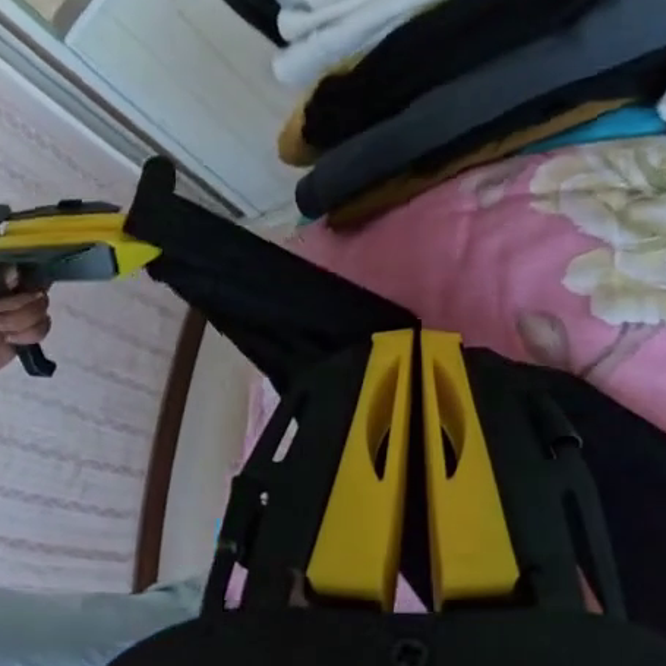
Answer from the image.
Verify: the spot at (420, 173) has smaller depth from the camera than the spot at (595, 151). Answer yes or no.
=> No
Verify: the spot at (492, 646) has smaller depth from the camera than the spot at (646, 129). Answer yes or no.
=> Yes
Verify: the spot at (488, 79) has smaller depth from the camera than the spot at (523, 621). Answer yes or no.
=> No
